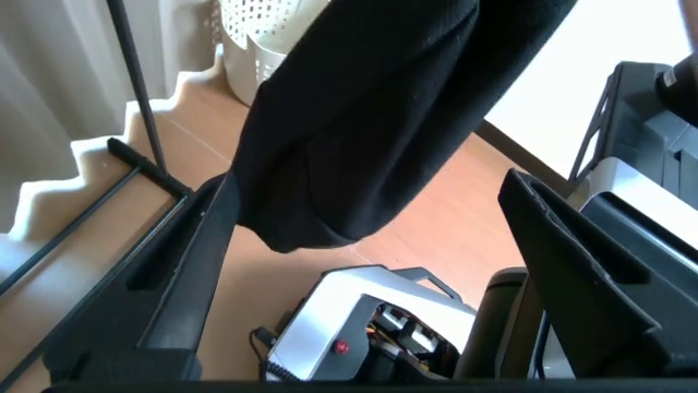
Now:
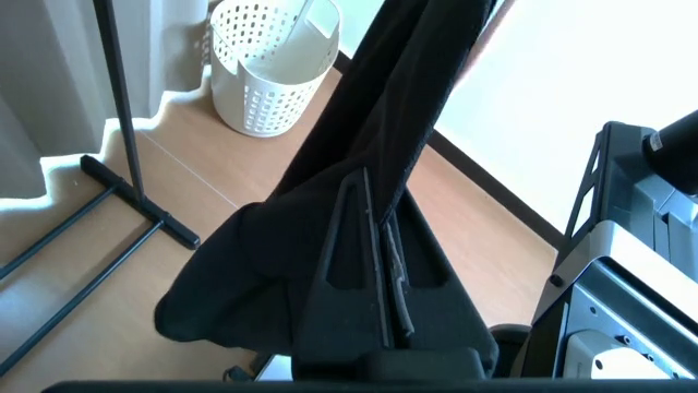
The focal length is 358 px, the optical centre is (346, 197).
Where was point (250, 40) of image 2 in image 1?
[259, 16]
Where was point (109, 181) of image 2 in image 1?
[135, 161]
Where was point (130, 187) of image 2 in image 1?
[154, 166]
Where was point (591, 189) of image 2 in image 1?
[597, 130]
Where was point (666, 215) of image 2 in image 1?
[679, 152]
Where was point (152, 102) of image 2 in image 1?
[168, 83]
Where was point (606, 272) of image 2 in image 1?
[608, 207]
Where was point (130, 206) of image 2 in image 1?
[155, 184]
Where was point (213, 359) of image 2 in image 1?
[241, 324]
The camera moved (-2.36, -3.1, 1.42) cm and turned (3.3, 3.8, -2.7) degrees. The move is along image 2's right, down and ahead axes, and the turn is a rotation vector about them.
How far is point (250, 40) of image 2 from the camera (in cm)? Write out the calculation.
In image 1: (259, 16)
Lens distortion: small
Without the rotation = (259, 16) rotated by (-3.3, -3.8, 2.7) degrees = (244, 34)
Shift in x = 244 − 250 = -6 px, too small to triangulate
Depth by eye ≈ 126.9 cm
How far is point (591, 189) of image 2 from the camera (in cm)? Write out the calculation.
In image 1: (597, 130)
Lens distortion: small
Without the rotation = (597, 130) rotated by (-3.3, -3.8, 2.7) degrees = (564, 164)
Shift in x = 564 − 591 = -27 px
Pixels from centre = 564 − 346 = 218 px
Depth = (focal length × move right − pixels from centre × move ahead) ÷ shift = (358 × (-2.36) − 218 × 1.42) ÷ (-27) = (-844.88 − 309.56) ÷ (-27) = -1154.44 ÷ (-27) = 42.8 cm
